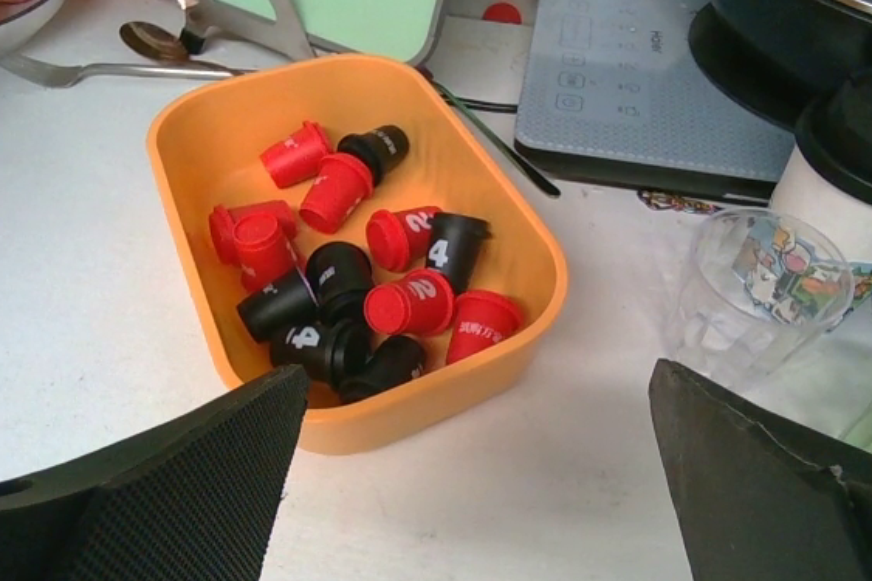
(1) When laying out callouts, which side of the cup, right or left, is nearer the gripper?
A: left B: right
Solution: A
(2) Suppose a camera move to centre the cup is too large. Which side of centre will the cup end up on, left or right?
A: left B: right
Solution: A
